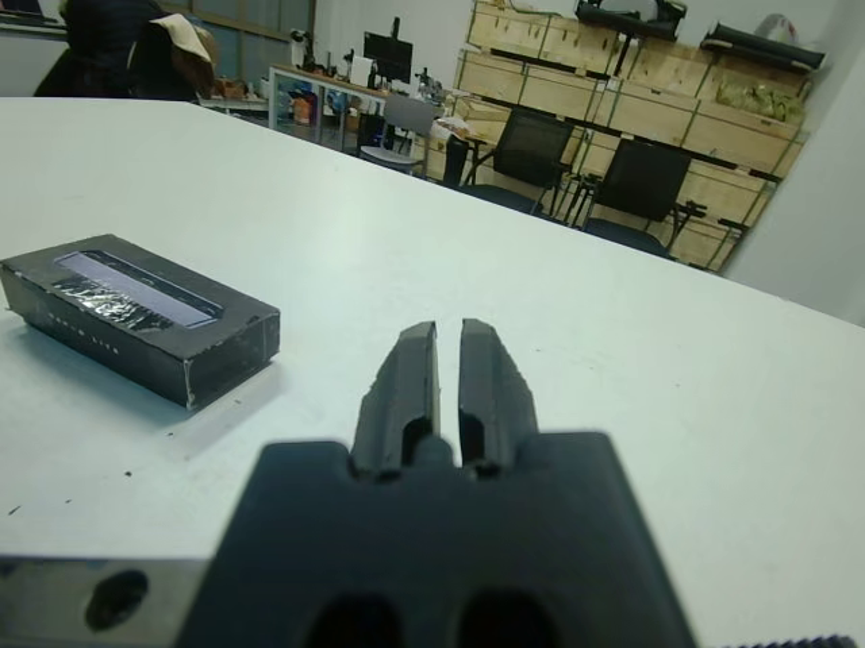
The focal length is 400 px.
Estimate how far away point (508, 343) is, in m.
0.281
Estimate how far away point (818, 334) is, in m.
0.437
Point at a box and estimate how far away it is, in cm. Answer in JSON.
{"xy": [172, 330], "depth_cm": 16.7}
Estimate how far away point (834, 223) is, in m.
1.948
